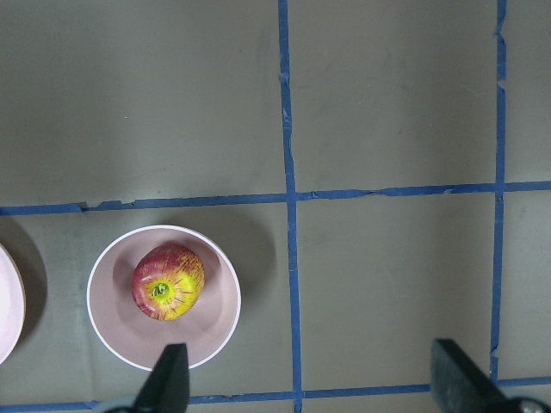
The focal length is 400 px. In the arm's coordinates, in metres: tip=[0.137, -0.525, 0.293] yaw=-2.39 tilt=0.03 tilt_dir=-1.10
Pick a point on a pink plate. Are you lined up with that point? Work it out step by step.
Pink plate: pixel (12, 292)
Where the gripper would land: (286, 242)
Offset right in the picture ≈ -0.312 m
Offset up in the picture ≈ -0.052 m
Picture right, in the arm's axes = (cos(yaw), sin(yaw)) = (cos(-2.39), sin(-2.39)) = (-0.731, -0.683)
Picture up, in the arm's axes = (-sin(yaw), cos(yaw)) = (0.683, -0.731)
Move = offset right * picture right + offset up * picture up = -0.312 * (-0.731, -0.683) + (-0.052) * (0.683, -0.731) = (0.193, 0.251) m
Goal = tip + move = (0.137, -0.525) + (0.193, 0.251) = (0.330, -0.274) m
Length of the move = sqrt(0.193^2 + 0.251^2) = 0.317 m
Lined up (within 0.02 m)? 0.317 >= 0.02, so no
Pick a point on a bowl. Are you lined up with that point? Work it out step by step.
Bowl: pixel (136, 337)
Where the gripper would land: (286, 242)
Offset right in the picture ≈ -0.162 m
Offset up in the picture ≈ -0.095 m
Picture right, in the arm's axes = (cos(yaw), sin(yaw)) = (cos(-2.39), sin(-2.39)) = (-0.731, -0.683)
Picture up, in the arm's axes = (-sin(yaw), cos(yaw)) = (0.683, -0.731)
Move = offset right * picture right + offset up * picture up = -0.162 * (-0.731, -0.683) + (-0.095) * (0.683, -0.731) = (0.054, 0.180) m
Goal = tip + move = (0.137, -0.525) + (0.054, 0.180) = (0.191, -0.345) m
Length of the move = sqrt(0.054^2 + 0.180^2) = 0.188 m
Lined up (within 0.02 m)? 0.188 >= 0.02, so no
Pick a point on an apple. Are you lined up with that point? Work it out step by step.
Apple: pixel (169, 275)
Where the gripper would land: (286, 242)
Offset right in the picture ≈ -0.119 m
Offset up in the picture ≈ -0.024 m
Picture right, in the arm's axes = (cos(yaw), sin(yaw)) = (cos(-2.39), sin(-2.39)) = (-0.731, -0.683)
Picture up, in the arm's axes = (-sin(yaw), cos(yaw)) = (0.683, -0.731)
Move = offset right * picture right + offset up * picture up = -0.119 * (-0.731, -0.683) + (-0.024) * (0.683, -0.731) = (0.071, 0.099) m
Goal = tip + move = (0.137, -0.525) + (0.071, 0.099) = (0.208, -0.426) m
Length of the move = sqrt(0.071^2 + 0.099^2) = 0.122 m
Lined up (within 0.02 m)? 0.122 >= 0.02, so no
